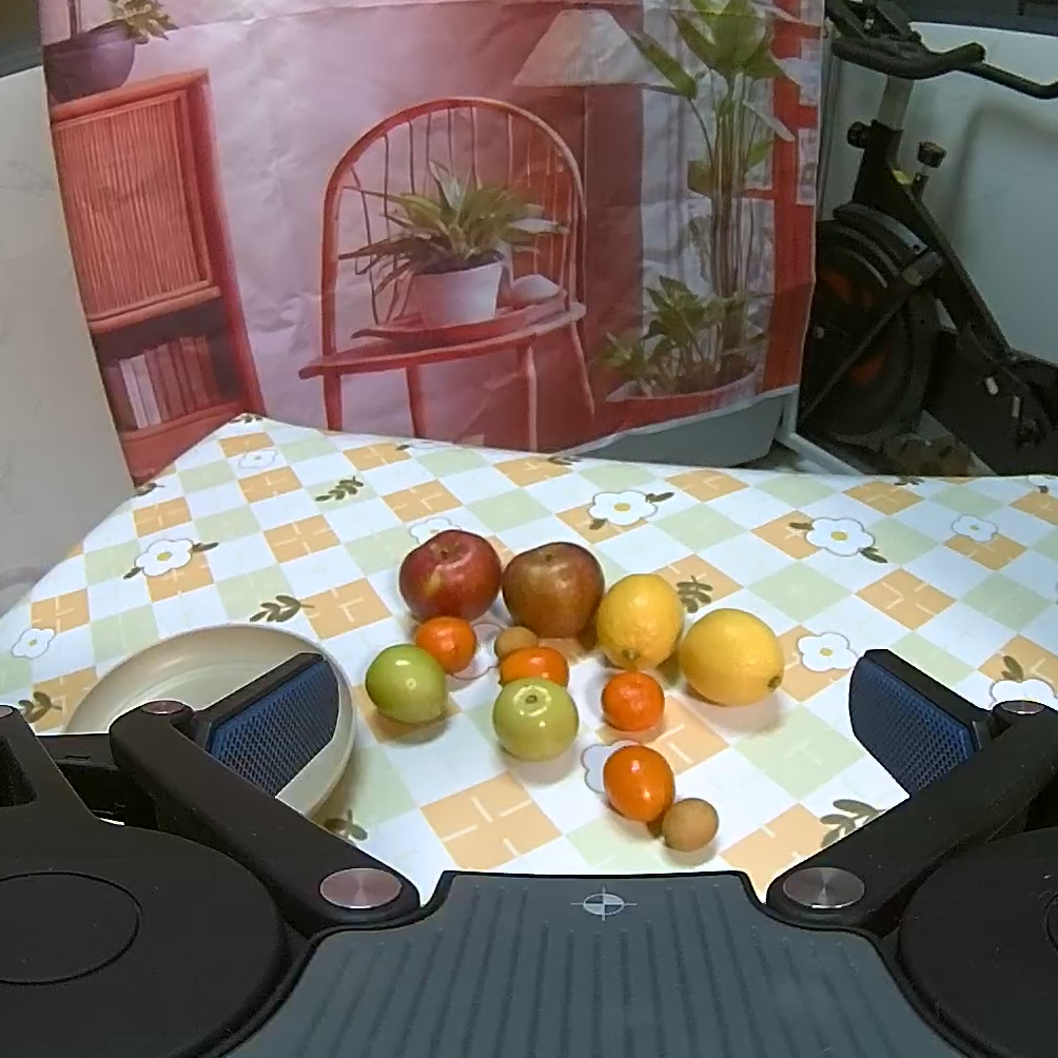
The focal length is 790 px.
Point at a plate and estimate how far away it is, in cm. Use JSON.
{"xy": [194, 666], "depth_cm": 46.5}
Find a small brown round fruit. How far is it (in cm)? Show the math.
Pixel: (551, 585)
Opposite edges: (502, 590), (603, 590)
Size in the image = 603 - 502 = 101 px
Physical size ≈ 6.4 cm
Distance = focal length * physical size / size in the image = 790 * 6.4 / 101 = 50.1 cm
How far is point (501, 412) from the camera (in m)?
1.24
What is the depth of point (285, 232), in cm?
94.9
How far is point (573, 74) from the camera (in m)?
1.06
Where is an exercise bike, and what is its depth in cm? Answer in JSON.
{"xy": [907, 343], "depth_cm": 141.0}
